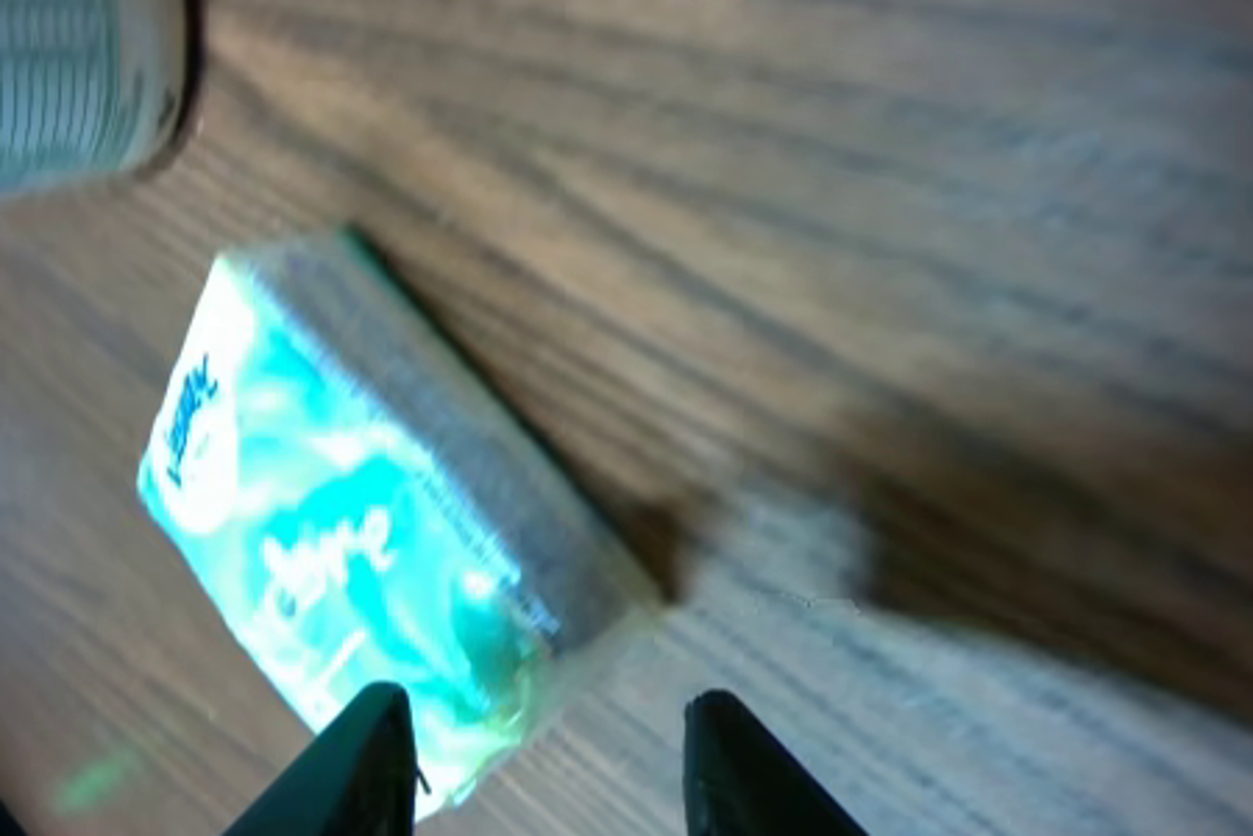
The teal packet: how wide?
0.073 m.

